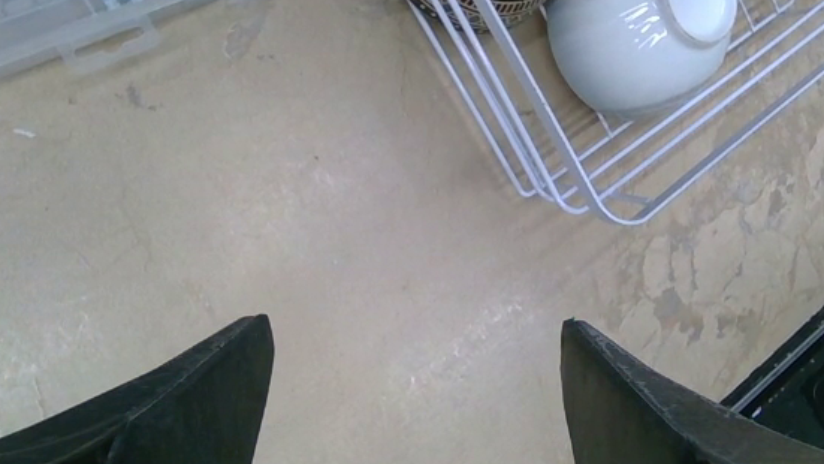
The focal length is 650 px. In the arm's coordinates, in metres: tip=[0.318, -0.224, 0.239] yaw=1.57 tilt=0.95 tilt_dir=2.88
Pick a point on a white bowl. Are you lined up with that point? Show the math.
White bowl: at (642, 6)
Spot straight below the gripper: (291, 290)
Offset right in the image ≈ 0.173 m
Offset up in the image ≈ 0.156 m
Image right, in the arm's axes = (cos(yaw), sin(yaw)) = (cos(1.57), sin(1.57)) = (0.001, 1.000)
Image up, in the arm's axes = (-sin(yaw), cos(yaw)) = (-1.000, 0.001)
Move = offset right × image right + offset up × image up = 0.173 × (0.001, 1.000) + 0.156 × (-1.000, 0.001) = (-0.156, 0.173) m
New position = tip + move = (0.318, -0.224) + (-0.156, 0.173) = (0.162, -0.051) m
Length of the move = √((-0.156)² + 0.173²) = 0.233 m
Lined up (within 0.02 m)? 0.233 ≥ 0.02, so no
